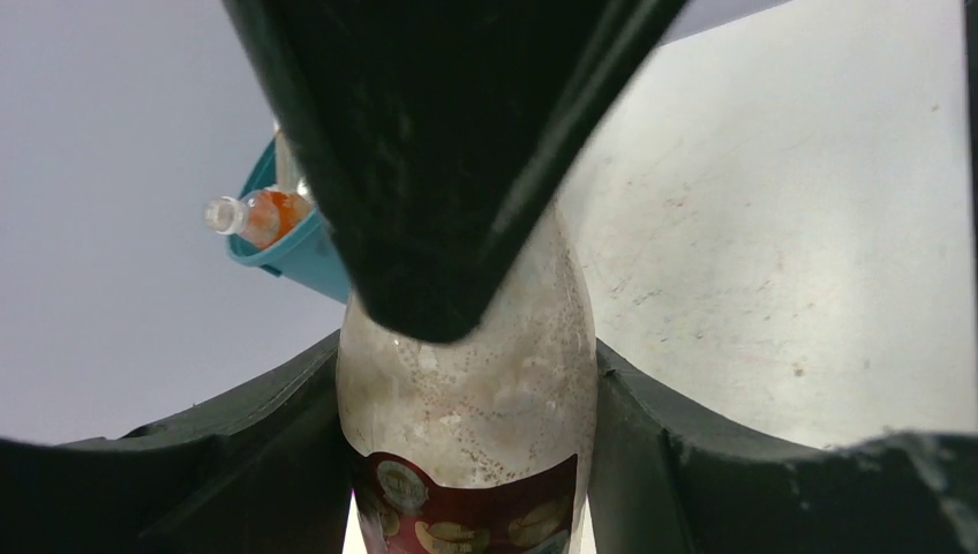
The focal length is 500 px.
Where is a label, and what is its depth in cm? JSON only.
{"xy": [422, 518], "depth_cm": 10.4}
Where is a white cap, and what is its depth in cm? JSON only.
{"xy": [225, 210], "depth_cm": 39.9}
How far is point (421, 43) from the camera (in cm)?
4.4
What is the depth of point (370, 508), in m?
0.113
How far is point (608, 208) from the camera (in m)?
0.573
